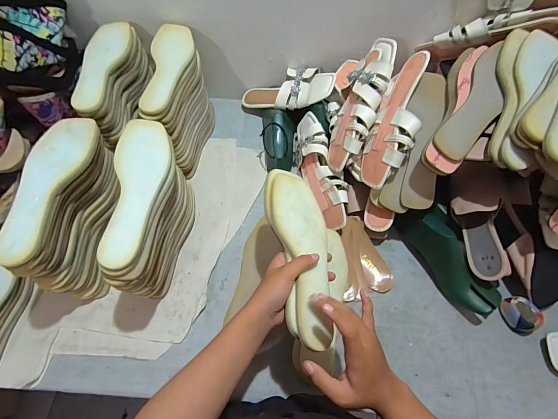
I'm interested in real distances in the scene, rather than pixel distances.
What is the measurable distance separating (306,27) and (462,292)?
60.8 centimetres

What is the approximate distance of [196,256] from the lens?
60.7 centimetres

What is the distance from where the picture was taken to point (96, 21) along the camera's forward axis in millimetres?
637

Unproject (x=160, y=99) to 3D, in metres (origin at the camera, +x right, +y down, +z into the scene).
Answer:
(-0.213, -0.197, 0.543)

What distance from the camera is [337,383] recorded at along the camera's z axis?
13.28 inches

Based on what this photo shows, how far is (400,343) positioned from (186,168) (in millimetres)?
552

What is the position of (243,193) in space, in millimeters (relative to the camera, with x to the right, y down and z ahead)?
(-79, -36, 674)

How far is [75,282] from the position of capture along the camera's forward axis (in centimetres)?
50.6

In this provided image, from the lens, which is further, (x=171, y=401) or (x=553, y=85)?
(x=553, y=85)

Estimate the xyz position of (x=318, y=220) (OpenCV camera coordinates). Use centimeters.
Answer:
(6.0, 1.6, 45.2)

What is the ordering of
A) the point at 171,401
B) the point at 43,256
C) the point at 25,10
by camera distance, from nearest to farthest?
the point at 171,401 < the point at 43,256 < the point at 25,10

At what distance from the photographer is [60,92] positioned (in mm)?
593

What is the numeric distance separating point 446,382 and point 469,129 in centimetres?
42.9

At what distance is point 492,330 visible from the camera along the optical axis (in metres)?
0.559

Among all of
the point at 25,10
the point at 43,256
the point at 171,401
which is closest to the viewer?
the point at 171,401

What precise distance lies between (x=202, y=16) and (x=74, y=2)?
256mm

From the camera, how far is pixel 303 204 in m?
0.449

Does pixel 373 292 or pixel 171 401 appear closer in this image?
pixel 171 401

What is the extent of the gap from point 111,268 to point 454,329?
23.23 inches

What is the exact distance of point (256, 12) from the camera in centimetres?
60.9

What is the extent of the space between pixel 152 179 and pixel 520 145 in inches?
21.27

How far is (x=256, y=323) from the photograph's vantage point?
14.64 inches
